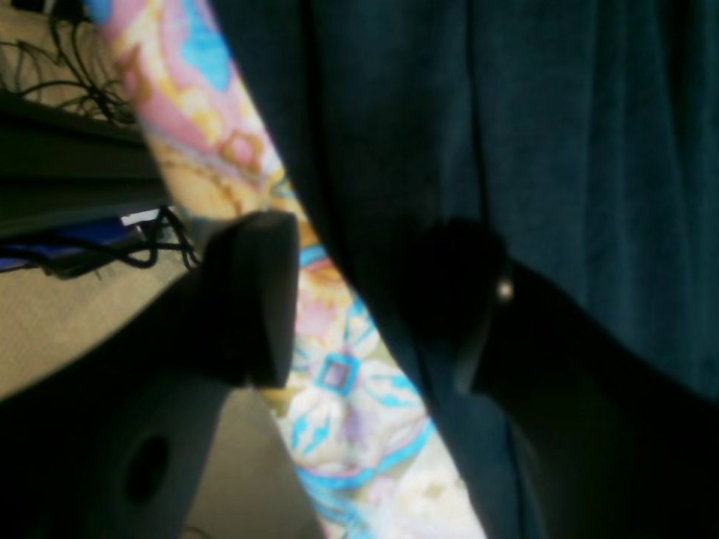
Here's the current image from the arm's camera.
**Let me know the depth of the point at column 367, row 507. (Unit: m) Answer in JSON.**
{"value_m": 0.151}

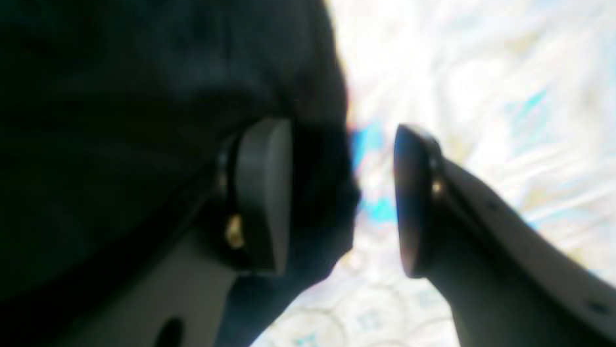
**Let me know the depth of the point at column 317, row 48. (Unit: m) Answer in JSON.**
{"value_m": 0.126}

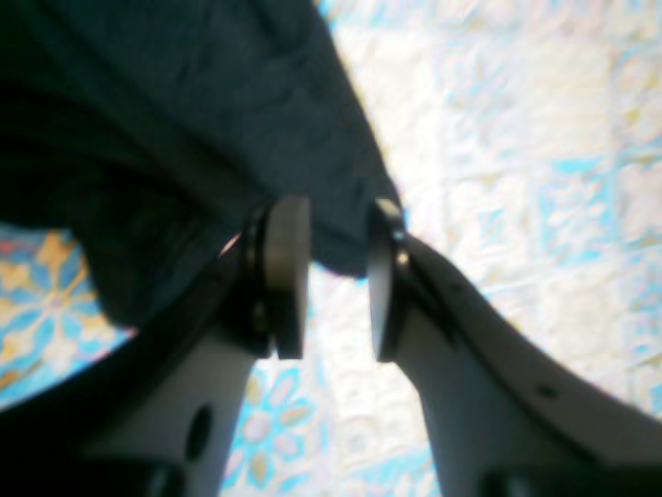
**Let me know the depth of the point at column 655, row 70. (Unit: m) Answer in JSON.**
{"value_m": 0.346}

